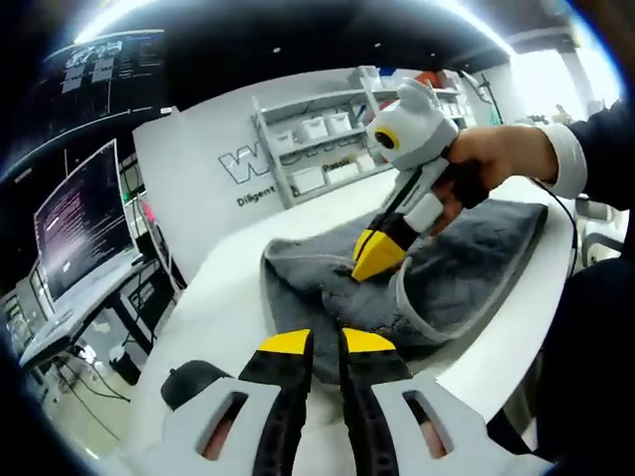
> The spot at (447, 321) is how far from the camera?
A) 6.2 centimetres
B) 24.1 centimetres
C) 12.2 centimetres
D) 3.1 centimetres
C
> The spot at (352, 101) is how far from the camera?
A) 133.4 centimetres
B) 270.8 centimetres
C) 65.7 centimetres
B
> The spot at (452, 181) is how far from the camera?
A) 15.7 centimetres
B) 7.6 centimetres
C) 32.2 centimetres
A
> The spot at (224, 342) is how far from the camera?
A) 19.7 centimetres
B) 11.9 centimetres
A
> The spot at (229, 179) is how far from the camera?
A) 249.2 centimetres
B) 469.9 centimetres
A
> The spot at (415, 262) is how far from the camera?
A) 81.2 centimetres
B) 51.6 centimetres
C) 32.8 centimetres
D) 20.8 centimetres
D
